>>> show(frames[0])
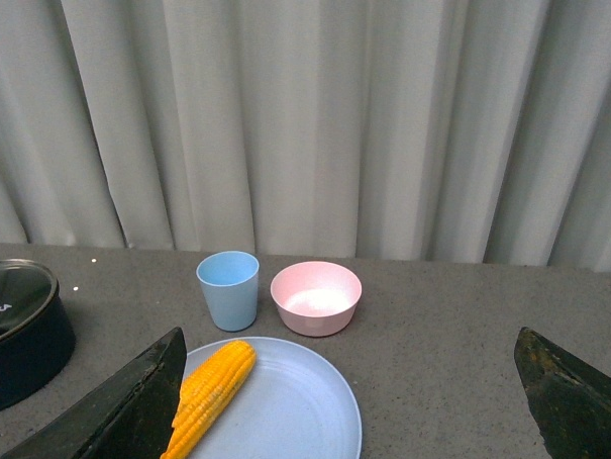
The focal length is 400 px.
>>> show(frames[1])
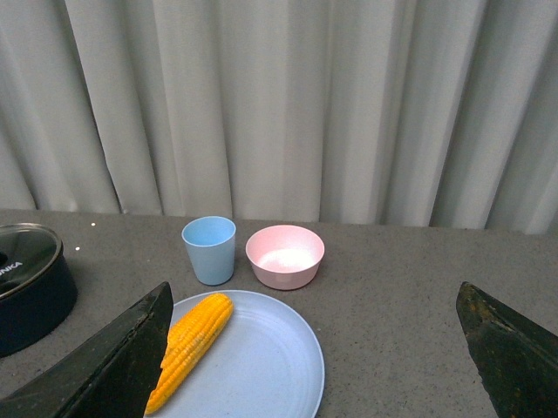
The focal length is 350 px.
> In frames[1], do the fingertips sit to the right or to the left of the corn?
right
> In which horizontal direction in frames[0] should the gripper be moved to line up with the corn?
left
